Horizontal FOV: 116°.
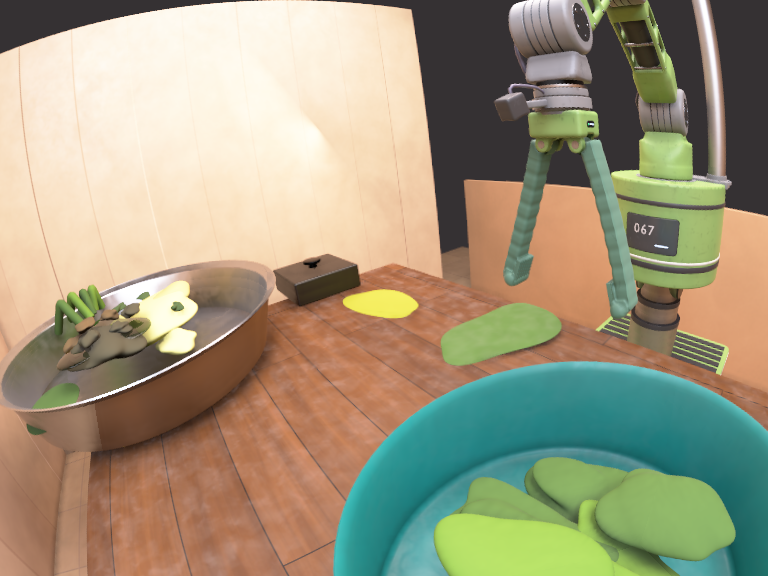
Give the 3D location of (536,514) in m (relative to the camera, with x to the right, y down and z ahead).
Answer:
(0.171, 0.255, 0.350)

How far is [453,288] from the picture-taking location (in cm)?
130.0

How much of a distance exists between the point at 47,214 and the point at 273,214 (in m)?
1.24

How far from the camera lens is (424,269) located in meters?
2.70

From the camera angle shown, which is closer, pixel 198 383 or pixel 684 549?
pixel 684 549

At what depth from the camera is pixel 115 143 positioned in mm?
1426

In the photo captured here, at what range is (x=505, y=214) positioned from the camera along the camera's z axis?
255.5cm

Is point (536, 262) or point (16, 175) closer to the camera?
point (16, 175)

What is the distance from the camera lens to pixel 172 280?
1.39 meters

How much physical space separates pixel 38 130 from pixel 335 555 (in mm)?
2092

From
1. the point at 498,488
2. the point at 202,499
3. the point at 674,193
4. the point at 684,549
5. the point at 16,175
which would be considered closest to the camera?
the point at 684,549

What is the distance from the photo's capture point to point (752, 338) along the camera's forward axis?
1279 mm

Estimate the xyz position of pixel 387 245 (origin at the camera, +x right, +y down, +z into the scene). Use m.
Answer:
(0.023, -0.279, 2.473)

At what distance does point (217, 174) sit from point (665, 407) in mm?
1998

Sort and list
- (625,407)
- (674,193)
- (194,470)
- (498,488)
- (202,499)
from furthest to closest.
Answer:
(674,193) → (194,470) → (202,499) → (625,407) → (498,488)

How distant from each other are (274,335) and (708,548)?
3.745 feet

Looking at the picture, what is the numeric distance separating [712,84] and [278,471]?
1.31m

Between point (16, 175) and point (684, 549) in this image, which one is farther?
point (16, 175)

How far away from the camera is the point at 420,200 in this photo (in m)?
2.54

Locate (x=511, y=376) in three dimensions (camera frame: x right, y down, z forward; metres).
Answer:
(0.184, 0.128, 0.516)

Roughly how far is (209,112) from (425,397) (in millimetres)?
1736

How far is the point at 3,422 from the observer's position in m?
1.00

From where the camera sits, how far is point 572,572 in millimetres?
232
